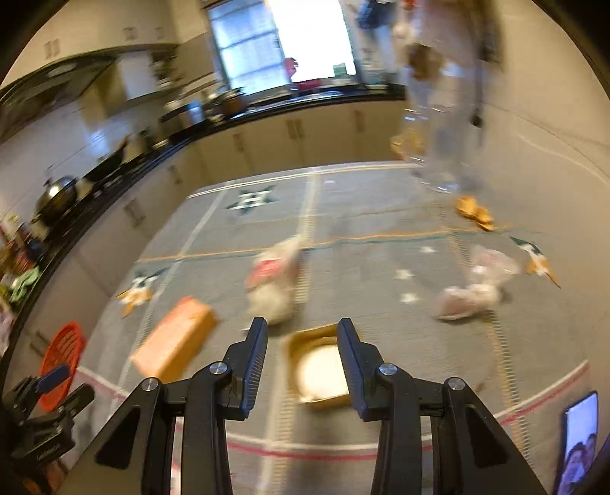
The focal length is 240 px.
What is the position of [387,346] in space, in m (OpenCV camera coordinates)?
(0.079, 0.076, 0.194)

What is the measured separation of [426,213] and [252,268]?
26.8 cm

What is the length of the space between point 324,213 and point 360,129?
1.183 meters

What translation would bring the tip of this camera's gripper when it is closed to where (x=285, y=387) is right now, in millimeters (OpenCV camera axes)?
(-15, 74, 56)

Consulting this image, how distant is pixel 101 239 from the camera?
74.6cm

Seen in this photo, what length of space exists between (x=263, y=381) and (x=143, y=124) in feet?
7.215

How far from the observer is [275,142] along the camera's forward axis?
4.482 feet

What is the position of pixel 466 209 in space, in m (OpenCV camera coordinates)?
(0.254, -0.081, 0.287)

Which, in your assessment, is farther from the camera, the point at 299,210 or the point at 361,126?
the point at 361,126

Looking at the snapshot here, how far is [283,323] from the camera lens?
0.773 feet

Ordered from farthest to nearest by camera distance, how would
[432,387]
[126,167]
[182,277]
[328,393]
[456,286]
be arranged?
[126,167] → [182,277] → [456,286] → [328,393] → [432,387]

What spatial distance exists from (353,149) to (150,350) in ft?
4.833

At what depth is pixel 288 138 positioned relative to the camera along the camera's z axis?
133.7 centimetres

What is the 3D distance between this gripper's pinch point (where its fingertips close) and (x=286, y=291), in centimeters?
9.8

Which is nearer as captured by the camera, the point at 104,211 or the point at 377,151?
the point at 104,211

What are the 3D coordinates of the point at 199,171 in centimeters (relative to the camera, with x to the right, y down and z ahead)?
(-72.8, -65.7, 147.7)

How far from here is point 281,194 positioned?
1.441 feet

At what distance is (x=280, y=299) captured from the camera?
22.0 cm

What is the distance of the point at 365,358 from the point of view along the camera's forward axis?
0.083 m

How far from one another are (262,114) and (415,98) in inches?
36.10

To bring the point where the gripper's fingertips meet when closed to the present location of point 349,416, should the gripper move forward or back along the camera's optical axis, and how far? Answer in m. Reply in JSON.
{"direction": "forward", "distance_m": 0.027}

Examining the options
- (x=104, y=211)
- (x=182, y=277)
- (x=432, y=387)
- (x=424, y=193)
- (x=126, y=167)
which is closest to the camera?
(x=432, y=387)

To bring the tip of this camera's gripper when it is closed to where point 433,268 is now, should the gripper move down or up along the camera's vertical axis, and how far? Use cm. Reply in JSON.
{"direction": "up", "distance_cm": 3.0}

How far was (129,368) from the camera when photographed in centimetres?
21.7

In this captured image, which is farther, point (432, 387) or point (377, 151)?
point (377, 151)

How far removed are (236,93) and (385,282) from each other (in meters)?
1.863

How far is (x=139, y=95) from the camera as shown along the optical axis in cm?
101.8
